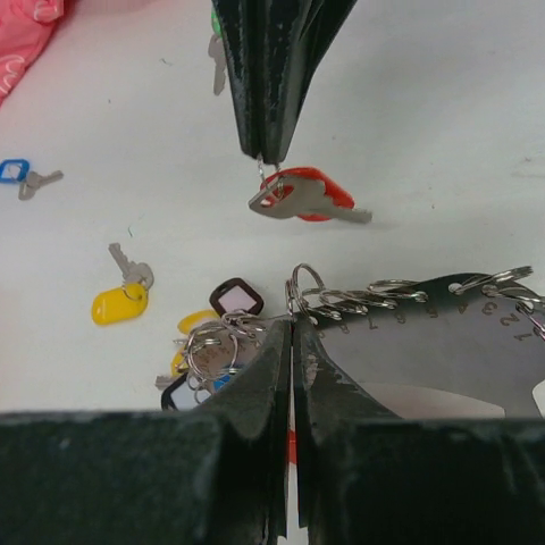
nearer of the yellow-tagged key located at 123,303 and the red tag located at 307,173: red tag
required jaw opening for the yellow-tagged key located at 123,303 (millimetres): 22
